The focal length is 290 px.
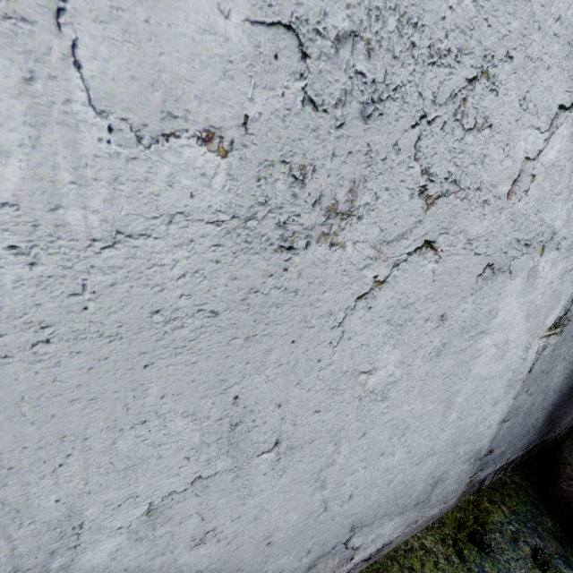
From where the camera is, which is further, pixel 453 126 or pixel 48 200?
pixel 453 126

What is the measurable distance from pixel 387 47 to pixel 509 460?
8.12 m

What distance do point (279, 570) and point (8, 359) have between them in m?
3.66

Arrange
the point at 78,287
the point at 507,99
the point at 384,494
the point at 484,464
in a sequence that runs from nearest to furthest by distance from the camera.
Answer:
the point at 78,287 → the point at 507,99 → the point at 384,494 → the point at 484,464

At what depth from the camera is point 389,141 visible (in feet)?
5.40

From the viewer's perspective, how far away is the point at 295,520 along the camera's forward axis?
2.91 metres

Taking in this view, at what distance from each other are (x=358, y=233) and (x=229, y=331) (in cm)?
100

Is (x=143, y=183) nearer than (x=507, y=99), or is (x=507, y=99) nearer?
(x=143, y=183)

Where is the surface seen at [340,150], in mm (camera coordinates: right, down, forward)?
(290, -725, 1531)

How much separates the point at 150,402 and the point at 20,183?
1190 millimetres

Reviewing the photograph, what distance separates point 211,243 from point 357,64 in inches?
44.1

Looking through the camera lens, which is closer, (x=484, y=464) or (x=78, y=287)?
(x=78, y=287)

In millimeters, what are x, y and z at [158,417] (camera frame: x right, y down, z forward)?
(-746, 767, 1675)

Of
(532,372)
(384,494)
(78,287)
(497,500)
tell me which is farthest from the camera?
(497,500)

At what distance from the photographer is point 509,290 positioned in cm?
305

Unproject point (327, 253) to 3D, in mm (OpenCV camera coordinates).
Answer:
(250, -201, 1761)

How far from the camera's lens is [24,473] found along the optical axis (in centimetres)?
144

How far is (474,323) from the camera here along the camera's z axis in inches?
118

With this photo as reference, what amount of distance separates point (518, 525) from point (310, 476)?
574 centimetres

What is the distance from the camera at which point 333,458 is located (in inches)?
109

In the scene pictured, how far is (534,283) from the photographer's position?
327 cm

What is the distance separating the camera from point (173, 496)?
198 centimetres

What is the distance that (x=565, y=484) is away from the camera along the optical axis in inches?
220
